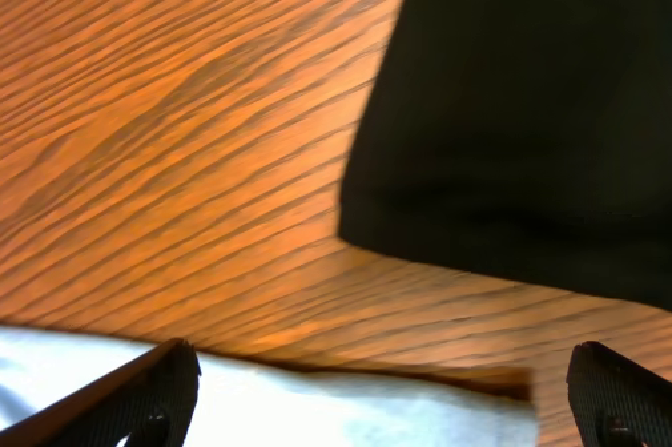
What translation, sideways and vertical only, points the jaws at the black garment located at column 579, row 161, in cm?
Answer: Right: 7.4 cm; up: 1.9 cm.
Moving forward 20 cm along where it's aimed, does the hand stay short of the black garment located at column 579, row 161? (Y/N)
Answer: N.
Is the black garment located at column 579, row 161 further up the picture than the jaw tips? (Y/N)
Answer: Y.
